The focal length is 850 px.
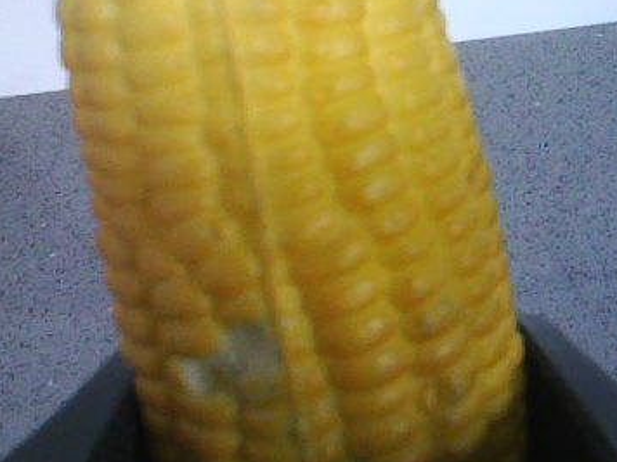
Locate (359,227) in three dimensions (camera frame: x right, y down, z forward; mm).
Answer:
(5, 0, 90)

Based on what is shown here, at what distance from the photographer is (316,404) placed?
9.3cm

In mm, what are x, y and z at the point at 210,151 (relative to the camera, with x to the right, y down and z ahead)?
(-10, -8, 88)

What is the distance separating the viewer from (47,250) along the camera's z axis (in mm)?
534

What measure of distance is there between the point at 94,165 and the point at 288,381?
0.031m

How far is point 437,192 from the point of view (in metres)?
0.093

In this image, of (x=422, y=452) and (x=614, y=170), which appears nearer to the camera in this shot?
(x=422, y=452)

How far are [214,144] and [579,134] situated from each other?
1.611 feet

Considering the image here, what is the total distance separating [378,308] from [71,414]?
0.035 m

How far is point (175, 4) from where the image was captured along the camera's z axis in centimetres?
8.5

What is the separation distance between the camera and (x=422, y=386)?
0.095 m

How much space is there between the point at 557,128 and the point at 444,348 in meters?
0.478

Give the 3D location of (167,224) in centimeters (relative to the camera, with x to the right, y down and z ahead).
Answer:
(-1.5, -0.1, 9.1)

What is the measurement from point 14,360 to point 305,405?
43.6 centimetres

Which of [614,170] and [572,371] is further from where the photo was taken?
[614,170]

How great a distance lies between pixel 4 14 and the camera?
554 mm

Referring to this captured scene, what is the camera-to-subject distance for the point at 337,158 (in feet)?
0.290

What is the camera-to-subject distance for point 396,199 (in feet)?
0.298

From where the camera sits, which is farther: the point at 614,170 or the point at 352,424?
the point at 614,170

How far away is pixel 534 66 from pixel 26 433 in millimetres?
386

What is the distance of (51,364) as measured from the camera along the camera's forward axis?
1.607 feet
